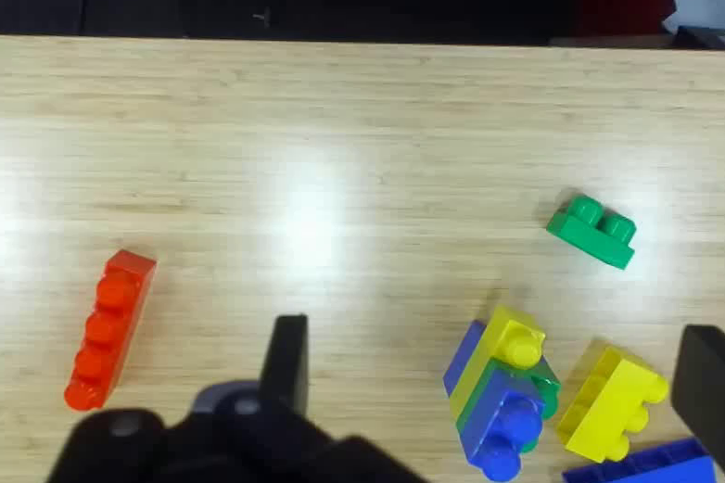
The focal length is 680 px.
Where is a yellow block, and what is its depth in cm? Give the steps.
Location: (616, 401)
Opposite edges: (583, 455), (642, 363)
Apparent span = sqrt((642 - 583)^2 + (455 - 363)^2) = 109 px
True span ≈ 9.6 cm
Depth = focal length * true span / apparent span = 680 * 9.6 / 109 = 59.9 cm
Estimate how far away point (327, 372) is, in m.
0.602
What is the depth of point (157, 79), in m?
0.522
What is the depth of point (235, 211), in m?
0.556
